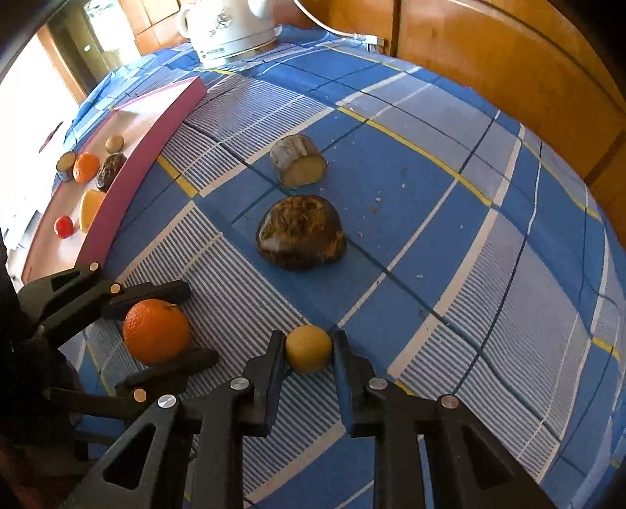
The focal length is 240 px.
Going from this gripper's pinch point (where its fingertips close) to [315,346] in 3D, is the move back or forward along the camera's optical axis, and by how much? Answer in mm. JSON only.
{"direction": "back", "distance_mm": 25}

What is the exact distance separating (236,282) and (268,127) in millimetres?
145

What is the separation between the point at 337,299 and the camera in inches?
5.21

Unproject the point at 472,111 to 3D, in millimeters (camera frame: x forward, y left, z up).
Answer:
(188, -197, 195)

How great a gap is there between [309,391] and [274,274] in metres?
0.068

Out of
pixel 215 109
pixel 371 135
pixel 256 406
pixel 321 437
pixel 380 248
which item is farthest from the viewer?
pixel 215 109

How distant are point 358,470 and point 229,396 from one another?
0.089 m

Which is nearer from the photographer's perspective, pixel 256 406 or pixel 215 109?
pixel 256 406

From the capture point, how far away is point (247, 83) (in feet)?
0.729

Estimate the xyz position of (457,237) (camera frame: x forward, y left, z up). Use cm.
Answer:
(14.0, -10.1, 2.5)

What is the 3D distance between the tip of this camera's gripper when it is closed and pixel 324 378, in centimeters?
2.3

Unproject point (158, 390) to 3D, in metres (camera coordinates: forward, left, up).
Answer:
(0.092, 0.074, -0.058)

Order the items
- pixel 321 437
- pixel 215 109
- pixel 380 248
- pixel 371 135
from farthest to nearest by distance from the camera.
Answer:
pixel 215 109 > pixel 371 135 > pixel 380 248 > pixel 321 437

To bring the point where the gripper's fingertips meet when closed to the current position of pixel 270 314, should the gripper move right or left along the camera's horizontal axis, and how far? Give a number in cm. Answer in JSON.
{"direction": "left", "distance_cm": 2.2}

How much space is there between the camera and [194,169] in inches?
6.86

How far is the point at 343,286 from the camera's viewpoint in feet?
0.442

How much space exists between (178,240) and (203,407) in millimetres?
122

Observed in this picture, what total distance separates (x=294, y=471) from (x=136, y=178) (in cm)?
25.5

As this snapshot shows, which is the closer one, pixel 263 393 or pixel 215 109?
pixel 263 393

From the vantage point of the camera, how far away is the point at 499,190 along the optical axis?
0.490ft

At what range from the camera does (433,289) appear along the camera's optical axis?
0.129 meters

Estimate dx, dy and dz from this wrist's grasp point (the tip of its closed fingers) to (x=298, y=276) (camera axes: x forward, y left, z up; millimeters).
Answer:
(9, 6, 35)

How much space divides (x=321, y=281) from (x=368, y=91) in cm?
22.2

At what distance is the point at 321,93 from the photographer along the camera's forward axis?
0.202 metres

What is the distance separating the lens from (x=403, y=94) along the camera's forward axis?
19.9 centimetres

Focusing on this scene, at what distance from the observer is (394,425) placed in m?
0.056

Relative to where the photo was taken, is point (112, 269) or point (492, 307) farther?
point (112, 269)
